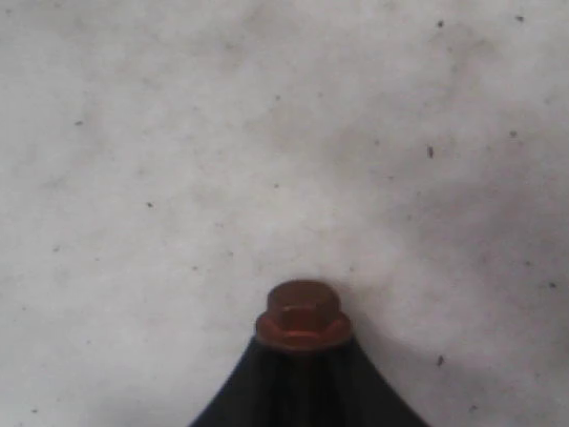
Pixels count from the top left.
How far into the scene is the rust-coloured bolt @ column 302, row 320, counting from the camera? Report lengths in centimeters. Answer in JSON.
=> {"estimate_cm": 10.2}
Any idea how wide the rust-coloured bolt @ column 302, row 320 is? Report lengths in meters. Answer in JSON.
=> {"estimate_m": 0.017}
